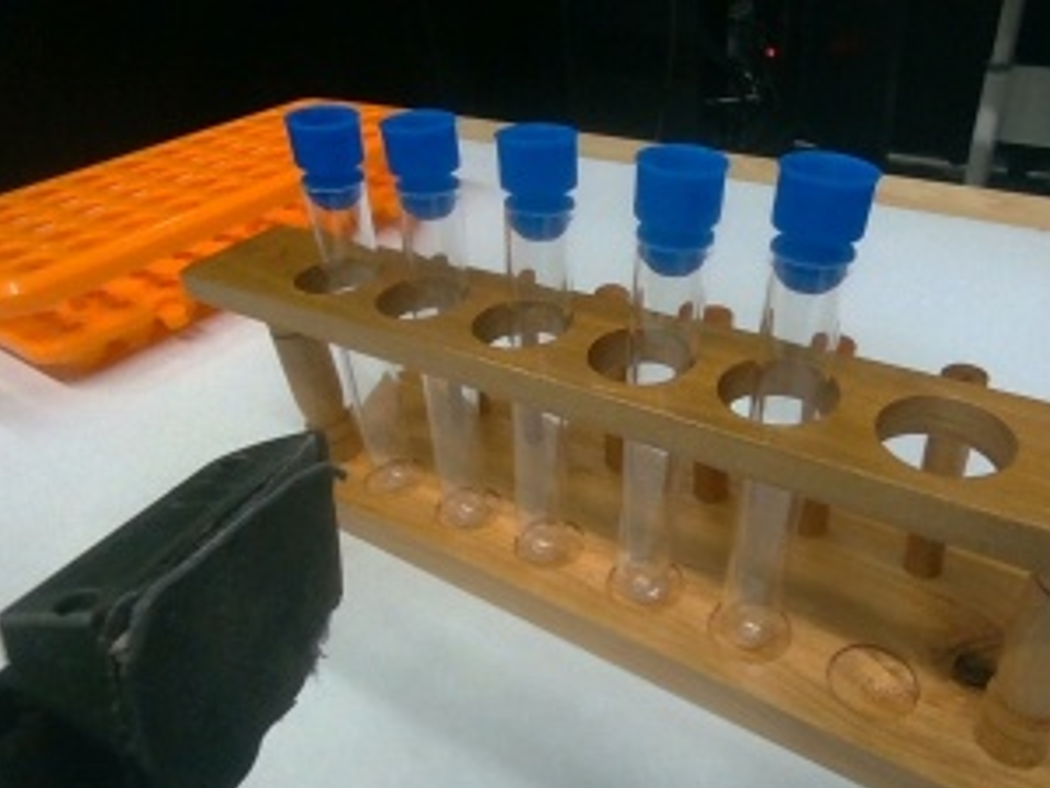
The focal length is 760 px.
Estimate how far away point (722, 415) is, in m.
0.138
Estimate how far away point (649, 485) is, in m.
0.177
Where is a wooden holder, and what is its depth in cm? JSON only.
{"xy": [866, 695], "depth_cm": 17.0}
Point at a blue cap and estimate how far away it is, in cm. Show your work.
Position in the image: (680, 169)
Edge pixels: (672, 275), (684, 146)
Span in the image = √((684 - 672)² + (275 - 146)²) = 130 px
True span ≈ 2.3 cm
Distance = focal length · true span / span in the image = 760 · 2.3 / 130 = 13.4 cm
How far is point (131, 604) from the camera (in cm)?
5.6
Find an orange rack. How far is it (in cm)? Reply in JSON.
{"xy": [50, 260], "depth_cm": 31.2}
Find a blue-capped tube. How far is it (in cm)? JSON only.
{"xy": [824, 183], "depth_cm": 11.6}
